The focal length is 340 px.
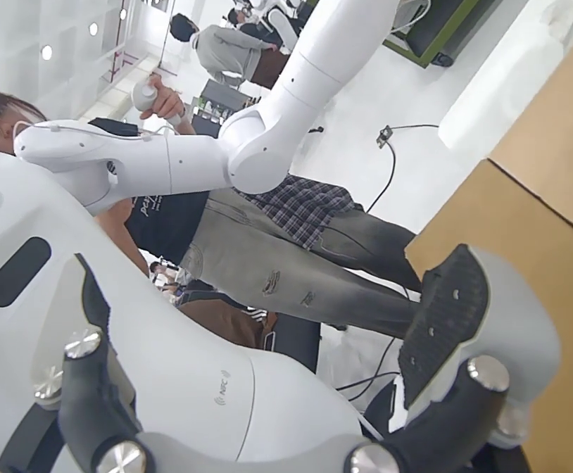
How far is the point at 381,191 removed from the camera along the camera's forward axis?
6.155 feet

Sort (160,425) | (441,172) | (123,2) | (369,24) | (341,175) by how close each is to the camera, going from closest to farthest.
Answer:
(160,425) → (369,24) → (441,172) → (341,175) → (123,2)

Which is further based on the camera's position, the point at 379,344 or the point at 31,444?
the point at 379,344

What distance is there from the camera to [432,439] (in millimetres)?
63

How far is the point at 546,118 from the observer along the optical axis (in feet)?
0.858

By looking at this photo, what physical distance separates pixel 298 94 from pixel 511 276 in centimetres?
42.8

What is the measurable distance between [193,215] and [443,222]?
23.91 inches

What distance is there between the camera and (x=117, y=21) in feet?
16.765

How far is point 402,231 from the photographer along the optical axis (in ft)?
3.297

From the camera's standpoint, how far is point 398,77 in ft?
6.870

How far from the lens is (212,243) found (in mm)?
823

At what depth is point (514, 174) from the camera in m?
0.275

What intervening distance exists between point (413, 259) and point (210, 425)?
264 millimetres

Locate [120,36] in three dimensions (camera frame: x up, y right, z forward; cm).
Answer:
(330.9, -278.7, 530.0)

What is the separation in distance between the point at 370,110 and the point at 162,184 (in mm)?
2100

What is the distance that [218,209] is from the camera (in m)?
0.836

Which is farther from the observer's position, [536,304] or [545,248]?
[545,248]

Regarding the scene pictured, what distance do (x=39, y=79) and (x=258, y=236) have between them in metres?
5.215

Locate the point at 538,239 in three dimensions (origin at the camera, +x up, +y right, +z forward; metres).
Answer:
(-0.002, 0.175, 0.241)

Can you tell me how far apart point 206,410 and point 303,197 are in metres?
0.674

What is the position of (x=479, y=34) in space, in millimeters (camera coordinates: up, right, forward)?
(901, 856, 1513)

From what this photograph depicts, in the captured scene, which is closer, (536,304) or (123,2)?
(536,304)

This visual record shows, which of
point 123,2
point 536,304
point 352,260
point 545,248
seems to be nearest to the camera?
point 536,304
